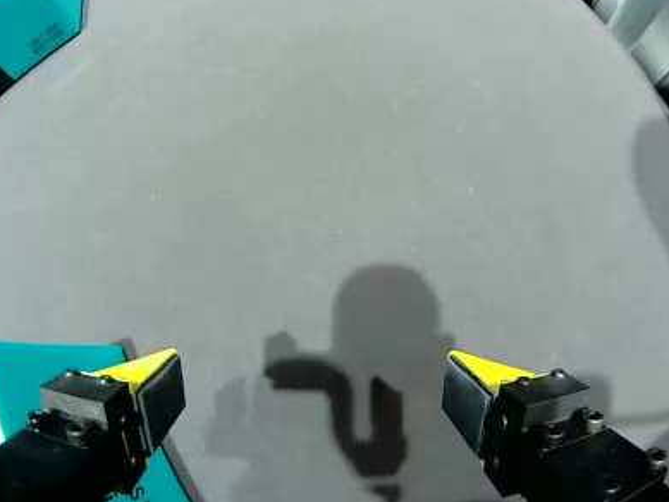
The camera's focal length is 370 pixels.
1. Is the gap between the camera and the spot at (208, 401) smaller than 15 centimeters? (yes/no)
no
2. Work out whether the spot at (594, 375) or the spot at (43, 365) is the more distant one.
spot at (594, 375)
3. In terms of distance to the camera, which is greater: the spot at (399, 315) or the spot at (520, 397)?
spot at (399, 315)
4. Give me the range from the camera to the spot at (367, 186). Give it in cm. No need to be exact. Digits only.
26
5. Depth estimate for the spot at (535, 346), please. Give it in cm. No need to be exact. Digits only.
23
